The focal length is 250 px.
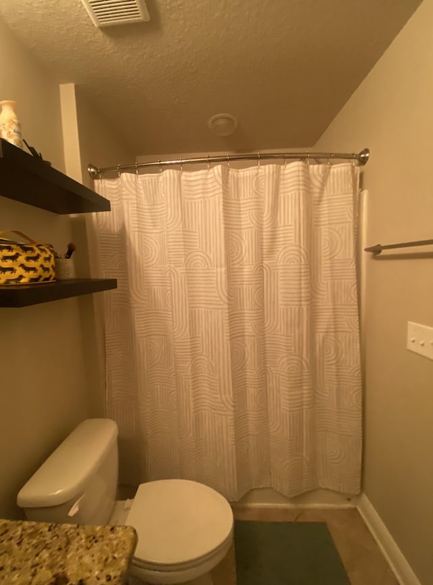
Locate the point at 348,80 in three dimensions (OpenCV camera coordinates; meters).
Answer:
(0.66, -1.06, 1.24)

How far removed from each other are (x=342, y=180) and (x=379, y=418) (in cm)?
118

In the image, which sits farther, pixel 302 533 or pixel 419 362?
pixel 302 533

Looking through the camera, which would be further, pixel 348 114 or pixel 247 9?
pixel 348 114

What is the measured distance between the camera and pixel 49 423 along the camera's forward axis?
1.04 meters

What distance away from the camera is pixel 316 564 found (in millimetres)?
1145

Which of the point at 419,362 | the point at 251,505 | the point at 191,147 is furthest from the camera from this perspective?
the point at 191,147

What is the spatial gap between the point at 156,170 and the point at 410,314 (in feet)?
6.32

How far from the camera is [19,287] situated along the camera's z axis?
2.41 feet

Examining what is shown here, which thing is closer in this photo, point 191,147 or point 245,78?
point 245,78

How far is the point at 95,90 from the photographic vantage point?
1258 mm

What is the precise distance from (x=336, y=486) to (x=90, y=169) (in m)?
2.14

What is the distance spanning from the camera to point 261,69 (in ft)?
3.79

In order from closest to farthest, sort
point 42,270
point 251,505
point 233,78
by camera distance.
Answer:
1. point 42,270
2. point 233,78
3. point 251,505

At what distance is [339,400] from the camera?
1327 millimetres

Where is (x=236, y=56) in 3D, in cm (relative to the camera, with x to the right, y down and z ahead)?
(9, -103, 108)

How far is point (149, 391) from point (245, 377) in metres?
0.52

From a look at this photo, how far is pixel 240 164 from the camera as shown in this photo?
1961 mm

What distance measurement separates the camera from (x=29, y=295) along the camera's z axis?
0.69m

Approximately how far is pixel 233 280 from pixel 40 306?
2.80 feet

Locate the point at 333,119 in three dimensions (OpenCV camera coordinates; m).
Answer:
(0.75, -1.10, 1.58)

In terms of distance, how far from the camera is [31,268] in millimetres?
768

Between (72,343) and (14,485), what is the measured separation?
546 millimetres
